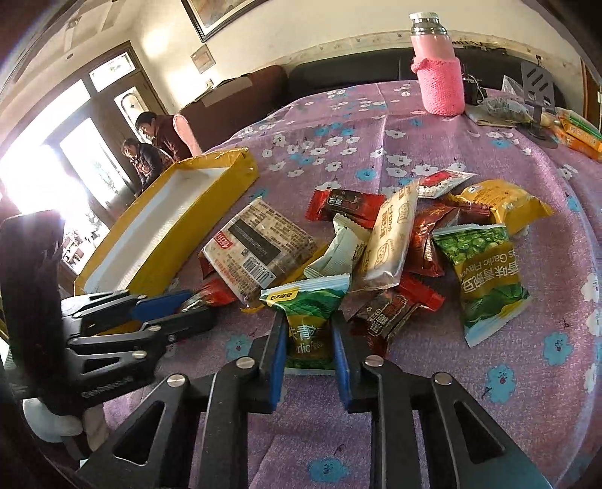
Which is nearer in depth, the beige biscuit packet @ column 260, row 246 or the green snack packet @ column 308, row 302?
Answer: the green snack packet
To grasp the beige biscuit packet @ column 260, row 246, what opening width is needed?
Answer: around 6.7 centimeters
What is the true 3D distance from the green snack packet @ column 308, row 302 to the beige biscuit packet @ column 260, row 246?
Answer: around 7.3 centimeters
